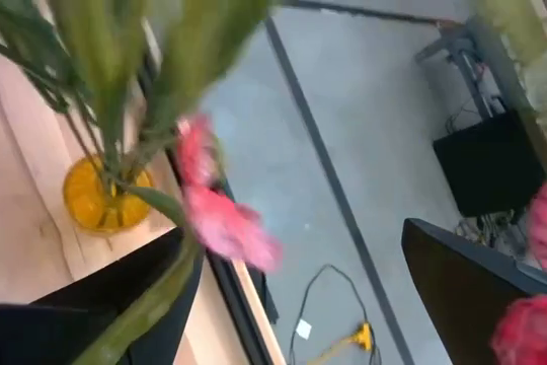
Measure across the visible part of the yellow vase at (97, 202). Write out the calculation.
Real span ~ 6.5 cm
Edges: (65, 179), (130, 227)
Span in the image = sqrt((130 - 65)**2 + (227 - 179)**2) = 81 px
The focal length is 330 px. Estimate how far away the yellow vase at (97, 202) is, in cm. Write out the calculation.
Depth = focal length * real span / span in the image = 330 * 6.5 / 81 = 26.5 cm
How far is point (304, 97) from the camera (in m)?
1.79
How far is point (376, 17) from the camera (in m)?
2.45
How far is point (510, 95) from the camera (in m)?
2.13
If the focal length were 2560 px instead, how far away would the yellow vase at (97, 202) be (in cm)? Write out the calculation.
Depth = focal length * real span / span in the image = 2560 * 6.5 / 81 = 205.4 cm
